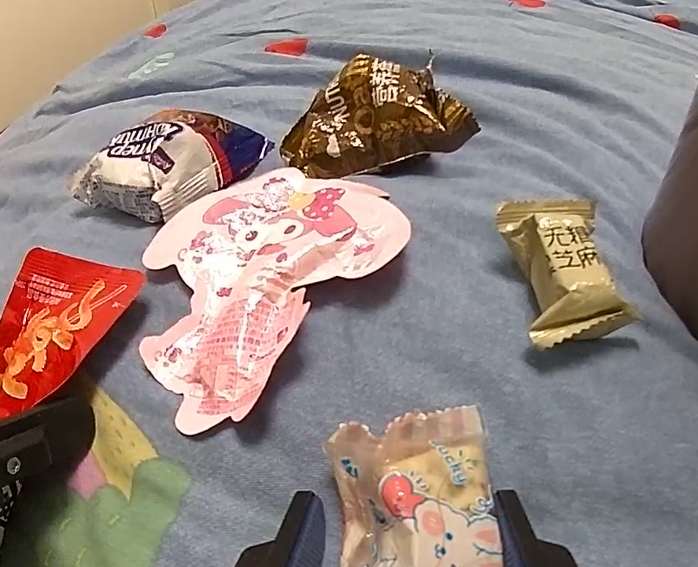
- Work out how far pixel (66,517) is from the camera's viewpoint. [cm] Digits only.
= 12.1
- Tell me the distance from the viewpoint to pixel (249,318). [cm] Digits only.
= 15.2
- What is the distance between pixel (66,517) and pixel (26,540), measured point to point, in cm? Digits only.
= 2.0
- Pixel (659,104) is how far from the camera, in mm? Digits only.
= 252
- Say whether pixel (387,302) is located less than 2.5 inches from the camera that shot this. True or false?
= false
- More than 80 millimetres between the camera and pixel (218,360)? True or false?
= true
